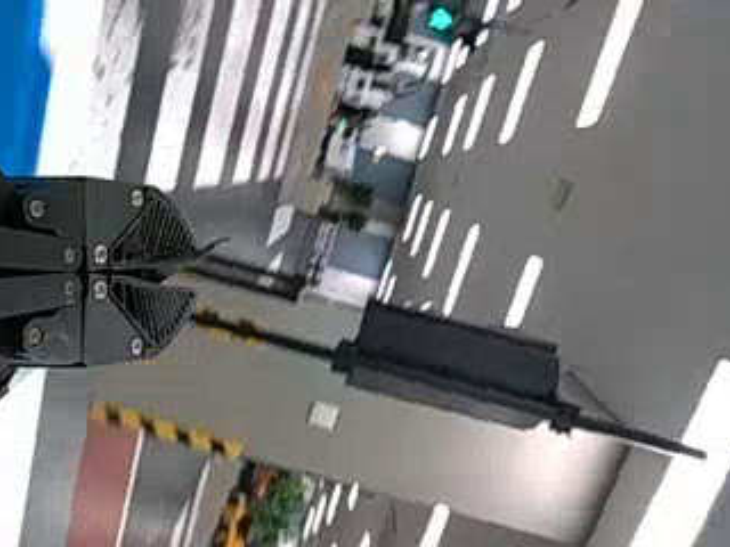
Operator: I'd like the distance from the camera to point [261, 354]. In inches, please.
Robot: Roughly 95.2 in.
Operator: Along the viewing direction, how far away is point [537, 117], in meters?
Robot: Roughly 5.355 m.
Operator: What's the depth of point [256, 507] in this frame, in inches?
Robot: Roughly 370.2 in.
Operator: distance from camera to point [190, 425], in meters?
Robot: Roughly 2.483 m.
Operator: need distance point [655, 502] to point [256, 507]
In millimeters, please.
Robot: Roughly 8682 mm.
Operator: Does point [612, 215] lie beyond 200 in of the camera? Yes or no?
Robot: No.
